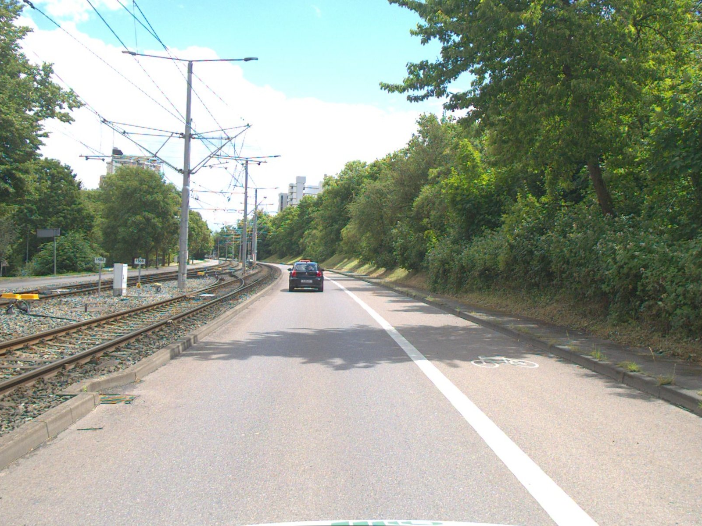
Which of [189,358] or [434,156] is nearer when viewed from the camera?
[189,358]

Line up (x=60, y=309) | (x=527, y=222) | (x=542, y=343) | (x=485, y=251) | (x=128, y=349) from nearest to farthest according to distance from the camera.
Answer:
(x=128, y=349) < (x=542, y=343) < (x=60, y=309) < (x=527, y=222) < (x=485, y=251)

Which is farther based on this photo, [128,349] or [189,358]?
[128,349]

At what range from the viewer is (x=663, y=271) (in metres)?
12.0

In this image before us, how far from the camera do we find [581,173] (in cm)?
2072

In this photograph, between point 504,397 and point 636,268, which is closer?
point 504,397

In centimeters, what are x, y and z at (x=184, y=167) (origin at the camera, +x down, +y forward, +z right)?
(-444, 3435, -807)

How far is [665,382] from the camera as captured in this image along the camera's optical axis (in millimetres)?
8365

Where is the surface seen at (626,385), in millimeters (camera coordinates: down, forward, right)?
(1480, 8942, 3472)

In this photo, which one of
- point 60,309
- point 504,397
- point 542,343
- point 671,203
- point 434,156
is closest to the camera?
point 504,397

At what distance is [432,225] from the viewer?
4139 centimetres

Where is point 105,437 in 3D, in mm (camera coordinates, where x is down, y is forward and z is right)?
(1434, 6104, -2115)

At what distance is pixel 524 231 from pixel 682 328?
8704mm

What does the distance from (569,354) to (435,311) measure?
1054 centimetres

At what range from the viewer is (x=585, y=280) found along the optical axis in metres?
15.4

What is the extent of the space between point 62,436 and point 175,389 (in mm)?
2350

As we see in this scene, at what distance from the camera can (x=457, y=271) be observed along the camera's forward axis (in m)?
28.3

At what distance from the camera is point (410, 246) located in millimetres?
43997

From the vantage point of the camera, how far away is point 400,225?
155 ft

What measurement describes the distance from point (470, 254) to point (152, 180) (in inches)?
2239

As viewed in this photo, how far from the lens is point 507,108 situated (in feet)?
54.8

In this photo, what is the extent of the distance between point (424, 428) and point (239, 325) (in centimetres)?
1038

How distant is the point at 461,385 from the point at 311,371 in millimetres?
2161
